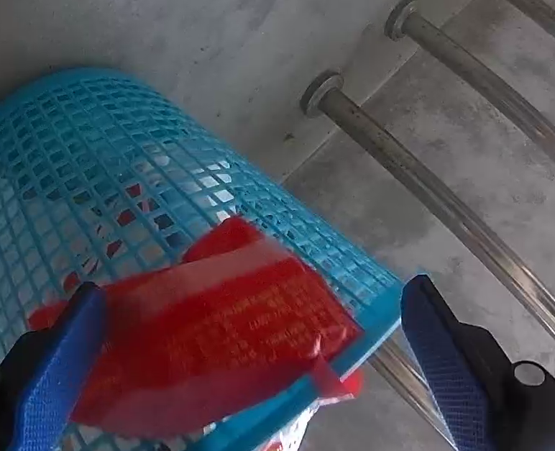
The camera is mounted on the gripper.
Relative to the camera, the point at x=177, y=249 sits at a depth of 16.1 cm.
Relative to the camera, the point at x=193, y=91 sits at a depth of 32.0 cm.
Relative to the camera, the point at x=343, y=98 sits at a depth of 47.2 cm.
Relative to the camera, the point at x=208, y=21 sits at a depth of 27.1 cm.
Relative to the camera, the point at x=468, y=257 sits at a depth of 54.6 cm.
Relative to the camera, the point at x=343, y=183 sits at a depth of 59.6 cm.
